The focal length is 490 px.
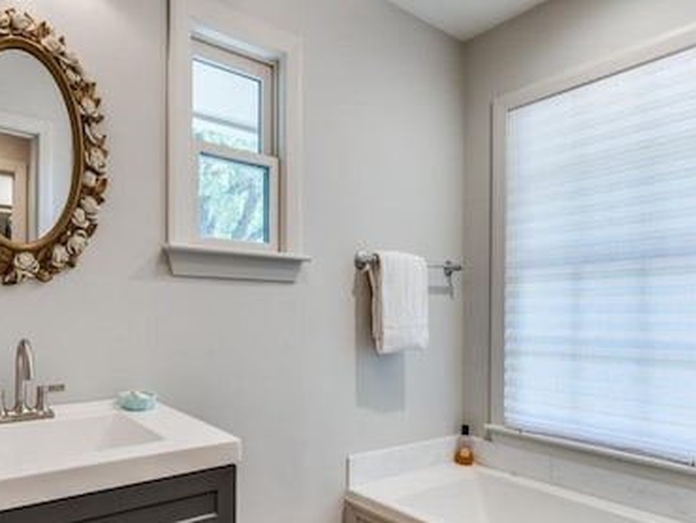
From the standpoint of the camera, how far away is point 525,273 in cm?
254

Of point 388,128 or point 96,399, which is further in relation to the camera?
point 388,128

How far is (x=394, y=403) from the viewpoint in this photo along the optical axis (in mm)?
2293

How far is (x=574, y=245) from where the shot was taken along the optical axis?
239 cm

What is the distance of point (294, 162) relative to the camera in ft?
6.46

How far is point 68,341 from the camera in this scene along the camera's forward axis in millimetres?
1331

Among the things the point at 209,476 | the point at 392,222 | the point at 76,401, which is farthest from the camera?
the point at 392,222

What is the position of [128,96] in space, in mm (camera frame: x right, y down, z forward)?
(-708, -520, 1541)

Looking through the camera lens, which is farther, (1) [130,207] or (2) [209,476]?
(1) [130,207]

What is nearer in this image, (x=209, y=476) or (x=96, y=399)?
(x=209, y=476)

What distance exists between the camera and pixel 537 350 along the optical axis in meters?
2.46

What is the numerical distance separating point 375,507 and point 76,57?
191cm

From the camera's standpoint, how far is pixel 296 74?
2.03 metres

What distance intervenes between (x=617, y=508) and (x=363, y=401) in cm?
107

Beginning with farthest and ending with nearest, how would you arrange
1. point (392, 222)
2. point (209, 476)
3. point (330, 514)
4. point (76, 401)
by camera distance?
1. point (392, 222)
2. point (330, 514)
3. point (76, 401)
4. point (209, 476)

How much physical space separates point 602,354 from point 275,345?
1394 millimetres

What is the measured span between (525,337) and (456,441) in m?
0.63

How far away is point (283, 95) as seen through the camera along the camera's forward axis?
78.6 inches

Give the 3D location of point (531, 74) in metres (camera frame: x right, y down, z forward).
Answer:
(0.82, -0.85, 2.63)

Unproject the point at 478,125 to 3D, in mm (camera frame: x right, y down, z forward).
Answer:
(632, -678, 2797)

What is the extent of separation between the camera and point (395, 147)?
245cm

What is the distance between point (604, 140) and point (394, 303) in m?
1.11

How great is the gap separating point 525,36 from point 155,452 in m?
2.55
